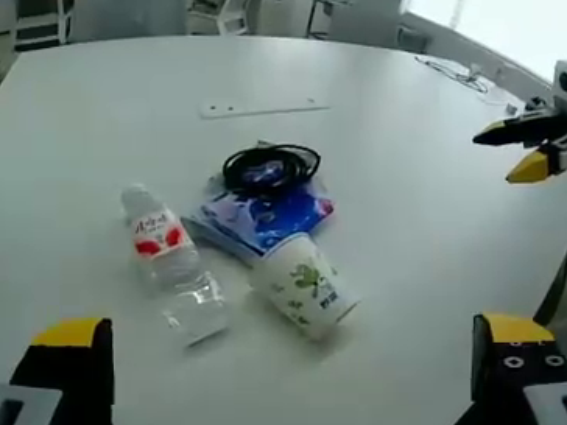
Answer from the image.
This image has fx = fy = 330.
Quick check: width of the paper cup, in millimetres? Roughly is fine.

Around 56 mm, I'd say.

